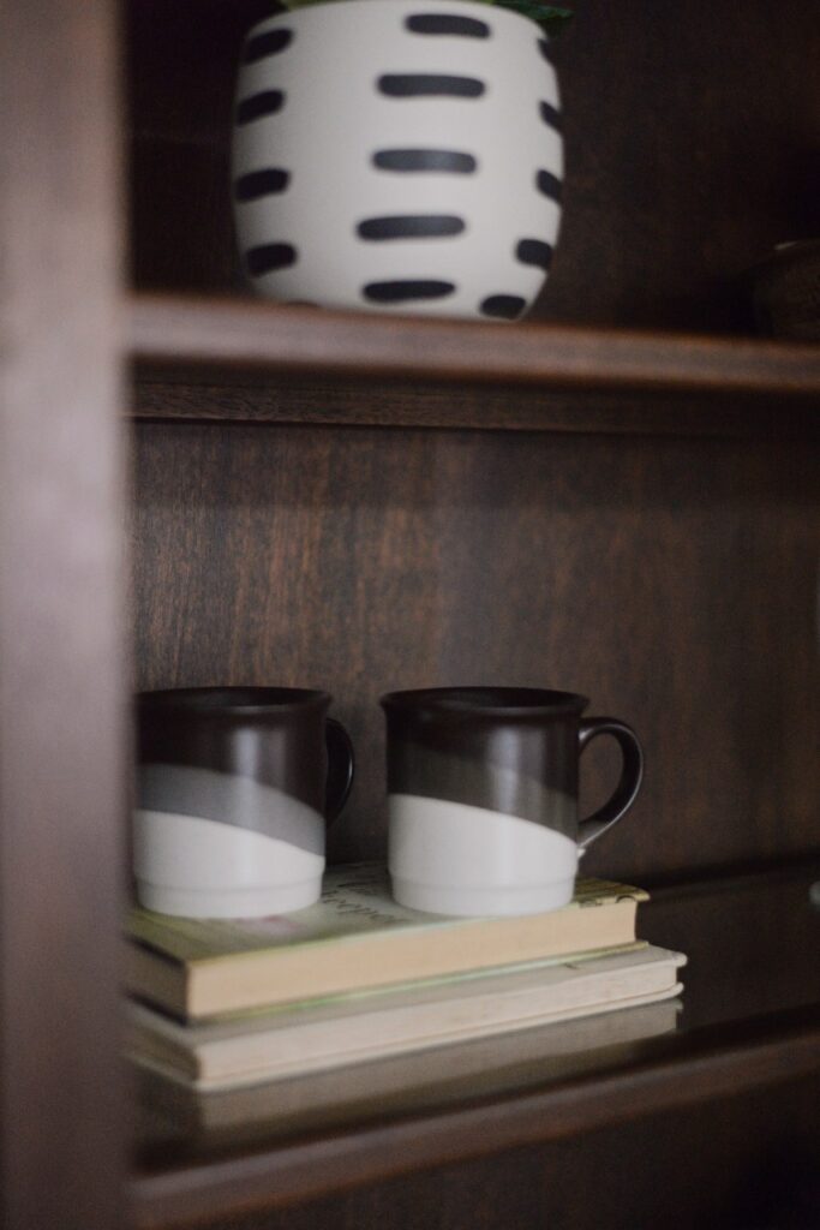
Query: So how far away from us is the ceramic mug @ (495,796) in this picture? No need to be exact. Spell it out.
Result: eighty-eight centimetres
Query: So how far away from us is the mug handle @ (623,783) in this picture? No need to be exact. Spell it out.
Result: ninety-six centimetres
Query: So how far away from us is the spot at pixel (268,94) in this picture? No need to be exact. Spell it out.
Result: eighty-two centimetres
Query: So how far away from us is the stack of book in this picture? No need to be exact. Spell it out.
Result: eighty-five centimetres
Query: So how far away from us is the mug rim @ (488,702) in this picture? No need to be exact. Spell it out.
Result: ninety-six centimetres
